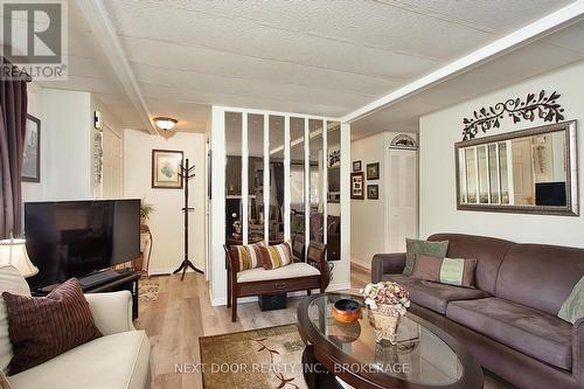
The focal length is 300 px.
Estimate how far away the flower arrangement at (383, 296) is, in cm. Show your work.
Edges: (361, 293), (410, 300)
True span ≈ 28.6 cm
Apparent span = √((410 − 361)² + (300 − 293)²) = 49 px
Depth = focal length × true span ÷ apparent span = 300 × 28.6 ÷ 49 = 175.1 cm
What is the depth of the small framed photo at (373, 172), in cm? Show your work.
Edges: (373, 162), (373, 180)
True span ≈ 31.1 cm
Apparent span = 180 − 162 = 18 px
Depth = focal length × true span ÷ apparent span = 300 × 31.1 ÷ 18 = 518.3 cm
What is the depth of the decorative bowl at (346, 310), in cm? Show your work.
Edges: (331, 310), (361, 310)
True span ≈ 19.5 cm
Apparent span = 361 − 331 = 30 px
Depth = focal length × true span ÷ apparent span = 300 × 19.5 ÷ 30 = 195.0 cm
